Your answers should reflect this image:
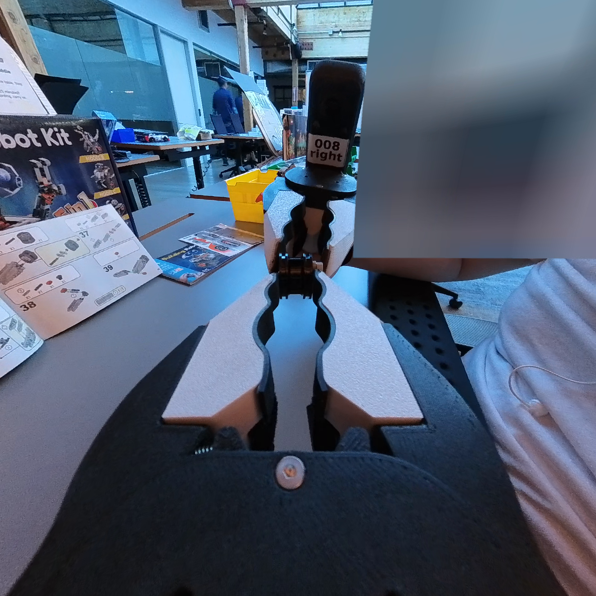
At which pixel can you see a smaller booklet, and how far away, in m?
(206,255), 0.503 m

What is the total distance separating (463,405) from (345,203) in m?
0.19

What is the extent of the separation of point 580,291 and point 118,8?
21.842 ft

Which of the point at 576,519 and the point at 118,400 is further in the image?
the point at 118,400

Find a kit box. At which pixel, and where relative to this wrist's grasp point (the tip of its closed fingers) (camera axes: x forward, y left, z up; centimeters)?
[58,167], offset (16.5, 30.4, 15.1)

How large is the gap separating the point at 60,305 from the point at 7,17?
3281 millimetres

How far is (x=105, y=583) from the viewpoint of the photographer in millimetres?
38

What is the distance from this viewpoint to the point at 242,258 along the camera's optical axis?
0.50m

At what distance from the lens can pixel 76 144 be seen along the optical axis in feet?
1.09

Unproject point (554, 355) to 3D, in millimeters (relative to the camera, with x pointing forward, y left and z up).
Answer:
(204, -209, -47)

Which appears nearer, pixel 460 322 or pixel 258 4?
pixel 460 322

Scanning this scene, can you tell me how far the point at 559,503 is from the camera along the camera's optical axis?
0.540 feet

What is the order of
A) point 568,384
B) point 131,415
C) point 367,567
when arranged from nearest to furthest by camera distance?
point 367,567 → point 131,415 → point 568,384

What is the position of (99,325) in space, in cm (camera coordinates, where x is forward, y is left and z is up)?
(32.8, 26.1, -3.6)

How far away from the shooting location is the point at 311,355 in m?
0.29

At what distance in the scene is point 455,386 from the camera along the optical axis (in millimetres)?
239

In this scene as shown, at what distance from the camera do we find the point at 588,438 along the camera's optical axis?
167mm

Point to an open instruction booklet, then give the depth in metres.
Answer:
(71, 267), 0.324 metres

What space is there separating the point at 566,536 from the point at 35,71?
145.48 inches

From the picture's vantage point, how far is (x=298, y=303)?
1.248 ft
